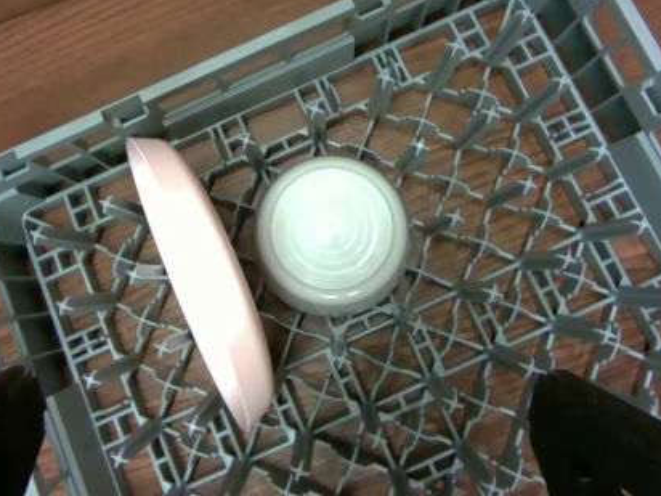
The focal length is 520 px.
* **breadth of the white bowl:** 101 millimetres.
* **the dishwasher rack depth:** 396 millimetres.
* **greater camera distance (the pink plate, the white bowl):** The white bowl.
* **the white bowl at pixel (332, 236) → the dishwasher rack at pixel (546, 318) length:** 192 millimetres.
